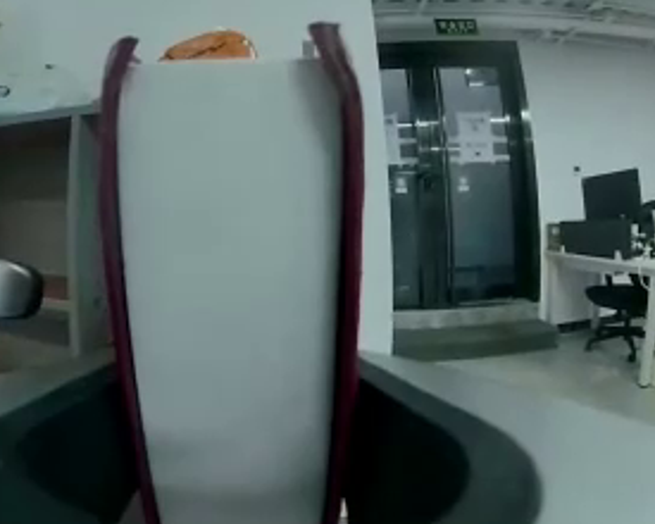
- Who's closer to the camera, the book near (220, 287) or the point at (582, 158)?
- the book near (220, 287)
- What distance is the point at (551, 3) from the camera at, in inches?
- 102.0 in
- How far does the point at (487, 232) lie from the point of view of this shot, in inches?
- 130.6 in
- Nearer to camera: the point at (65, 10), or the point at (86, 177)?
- the point at (86, 177)
